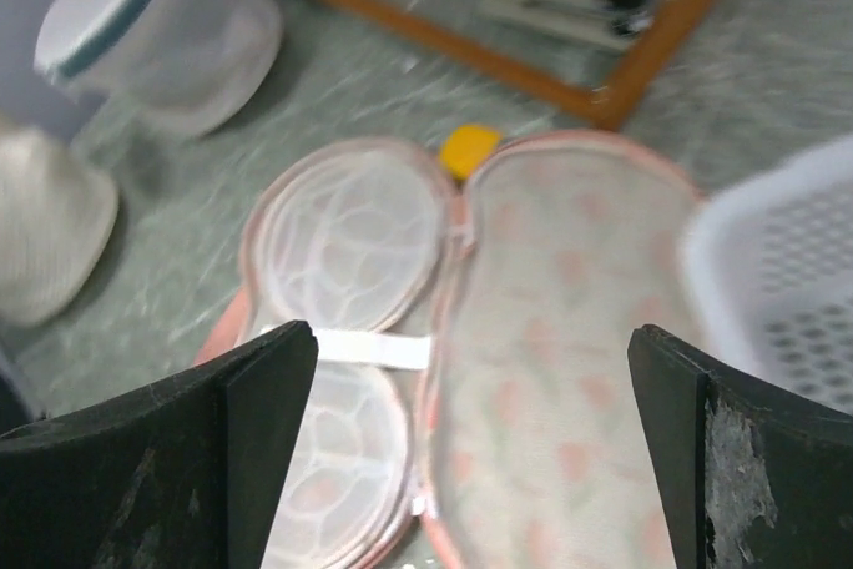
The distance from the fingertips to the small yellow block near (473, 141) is 281 mm.
